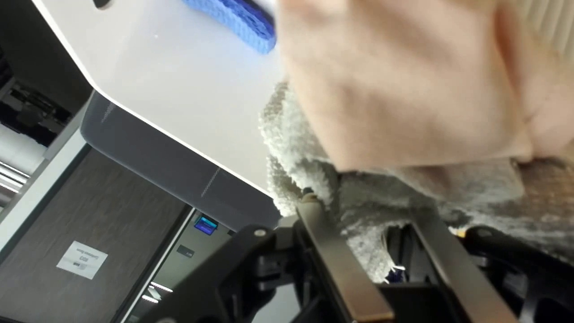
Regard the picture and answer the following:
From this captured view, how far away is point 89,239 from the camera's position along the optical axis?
8.764ft

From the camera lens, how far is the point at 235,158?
353 millimetres

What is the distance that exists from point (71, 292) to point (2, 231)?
2.217ft

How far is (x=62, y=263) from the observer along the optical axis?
2.58 m

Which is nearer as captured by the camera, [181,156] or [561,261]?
[561,261]

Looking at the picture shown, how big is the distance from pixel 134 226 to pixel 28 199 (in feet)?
2.54

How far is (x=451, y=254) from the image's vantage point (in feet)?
0.33

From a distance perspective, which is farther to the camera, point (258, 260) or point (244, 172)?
point (244, 172)

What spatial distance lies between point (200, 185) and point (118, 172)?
239.6 centimetres

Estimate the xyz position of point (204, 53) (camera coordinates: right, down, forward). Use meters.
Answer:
(-0.091, -0.119, 0.355)

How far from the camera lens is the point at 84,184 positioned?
105.32 inches

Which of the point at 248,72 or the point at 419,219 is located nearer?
the point at 419,219

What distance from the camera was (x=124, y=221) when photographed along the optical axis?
279.4 cm

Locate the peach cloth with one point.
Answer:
(403,89)

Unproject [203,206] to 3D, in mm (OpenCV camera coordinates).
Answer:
(-193, 97, 745)

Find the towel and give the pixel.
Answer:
(289, 128)

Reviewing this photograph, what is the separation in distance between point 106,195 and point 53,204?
1.210 feet

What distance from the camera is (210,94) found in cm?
35.4

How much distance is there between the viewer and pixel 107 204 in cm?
273.9
